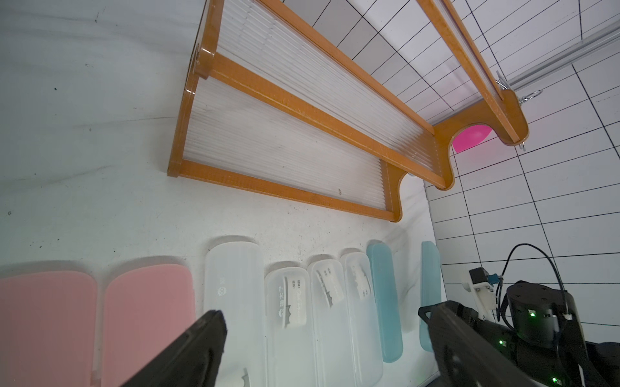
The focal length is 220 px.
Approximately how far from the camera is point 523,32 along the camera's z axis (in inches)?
20.48

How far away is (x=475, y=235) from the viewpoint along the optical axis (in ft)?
2.247

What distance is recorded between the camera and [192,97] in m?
0.275

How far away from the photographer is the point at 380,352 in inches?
17.56

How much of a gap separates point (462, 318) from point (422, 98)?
1.974ft

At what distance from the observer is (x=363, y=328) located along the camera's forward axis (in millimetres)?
431

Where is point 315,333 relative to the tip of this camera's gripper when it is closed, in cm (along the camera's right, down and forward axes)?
(-0.6, 16.7, 26.5)

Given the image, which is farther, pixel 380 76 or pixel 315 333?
pixel 380 76

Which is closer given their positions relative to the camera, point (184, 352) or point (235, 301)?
point (184, 352)

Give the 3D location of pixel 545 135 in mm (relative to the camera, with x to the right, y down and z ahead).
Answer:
(621, -152, 596)

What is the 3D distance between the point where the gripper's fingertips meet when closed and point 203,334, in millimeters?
46

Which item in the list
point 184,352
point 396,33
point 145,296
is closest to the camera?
point 184,352

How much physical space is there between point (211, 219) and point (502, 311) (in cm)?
43.0

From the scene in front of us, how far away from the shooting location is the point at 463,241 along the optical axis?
704mm

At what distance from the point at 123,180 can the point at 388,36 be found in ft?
1.930

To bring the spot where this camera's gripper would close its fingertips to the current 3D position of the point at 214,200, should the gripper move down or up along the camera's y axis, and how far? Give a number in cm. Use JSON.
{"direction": "up", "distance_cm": 4.2}

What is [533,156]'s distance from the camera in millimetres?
608

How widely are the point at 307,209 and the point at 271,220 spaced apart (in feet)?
0.261

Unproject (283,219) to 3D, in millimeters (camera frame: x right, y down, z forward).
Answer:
(-62, 41, 374)

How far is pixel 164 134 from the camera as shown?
0.946 ft

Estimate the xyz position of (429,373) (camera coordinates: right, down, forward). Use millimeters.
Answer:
(274, 418, 537)

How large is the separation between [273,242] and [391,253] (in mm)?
341

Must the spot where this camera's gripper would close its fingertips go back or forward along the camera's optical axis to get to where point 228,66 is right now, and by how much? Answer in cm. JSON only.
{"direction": "forward", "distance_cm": 9.9}

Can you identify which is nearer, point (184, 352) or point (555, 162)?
point (184, 352)

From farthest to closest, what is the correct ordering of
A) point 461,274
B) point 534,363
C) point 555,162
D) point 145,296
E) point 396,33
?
point 461,274 → point 555,162 → point 396,33 → point 534,363 → point 145,296

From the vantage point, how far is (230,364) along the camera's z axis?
270 mm

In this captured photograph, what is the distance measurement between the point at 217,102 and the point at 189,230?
193mm
